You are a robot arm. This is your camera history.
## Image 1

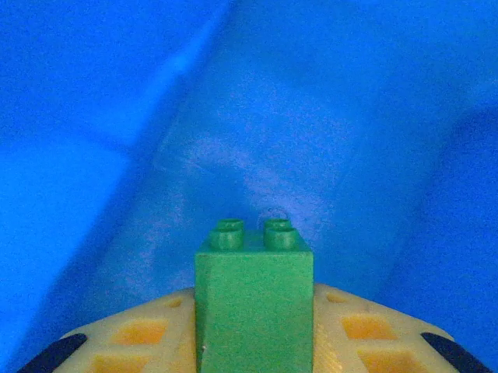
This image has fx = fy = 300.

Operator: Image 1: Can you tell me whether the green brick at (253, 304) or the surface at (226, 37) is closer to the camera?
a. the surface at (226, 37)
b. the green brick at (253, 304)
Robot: b
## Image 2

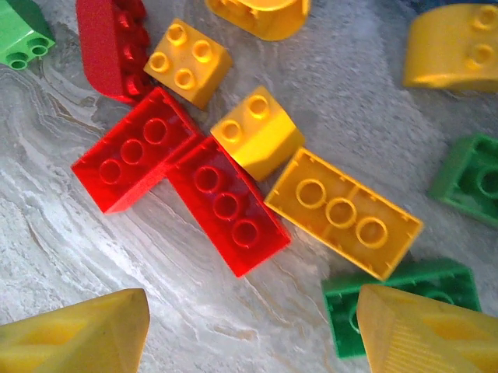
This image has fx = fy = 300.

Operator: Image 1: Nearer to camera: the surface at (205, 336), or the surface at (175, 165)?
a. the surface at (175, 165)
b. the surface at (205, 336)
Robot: b
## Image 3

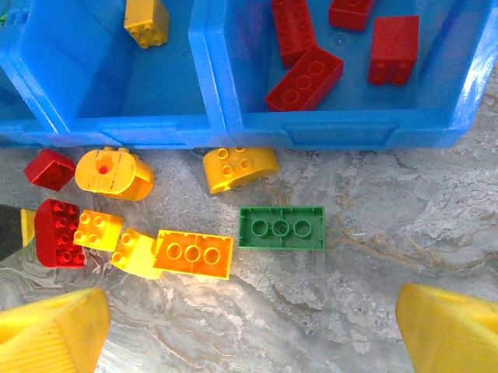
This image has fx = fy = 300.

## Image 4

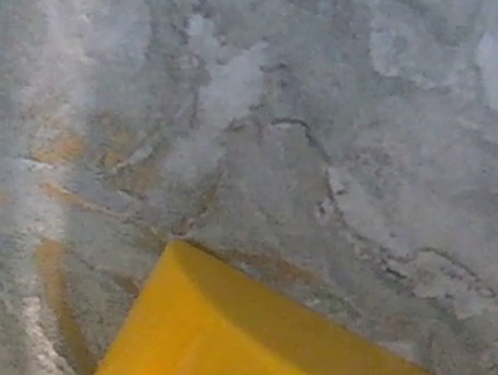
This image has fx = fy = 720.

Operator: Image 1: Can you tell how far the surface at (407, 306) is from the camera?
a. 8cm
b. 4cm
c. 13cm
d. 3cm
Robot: c
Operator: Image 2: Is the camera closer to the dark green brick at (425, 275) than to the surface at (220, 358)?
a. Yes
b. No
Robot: a
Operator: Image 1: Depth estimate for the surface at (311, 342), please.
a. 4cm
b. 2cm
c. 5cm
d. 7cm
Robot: d
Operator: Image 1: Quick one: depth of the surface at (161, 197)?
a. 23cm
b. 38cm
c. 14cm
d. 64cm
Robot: c
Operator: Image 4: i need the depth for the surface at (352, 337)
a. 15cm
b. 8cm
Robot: b
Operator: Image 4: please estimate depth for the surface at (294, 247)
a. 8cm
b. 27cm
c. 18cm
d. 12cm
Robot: a
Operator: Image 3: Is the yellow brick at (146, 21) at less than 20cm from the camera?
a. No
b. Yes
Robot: a
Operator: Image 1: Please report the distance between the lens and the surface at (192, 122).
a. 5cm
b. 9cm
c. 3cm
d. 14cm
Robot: d
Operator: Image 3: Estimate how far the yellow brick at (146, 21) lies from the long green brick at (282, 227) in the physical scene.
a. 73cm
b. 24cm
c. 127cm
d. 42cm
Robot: b
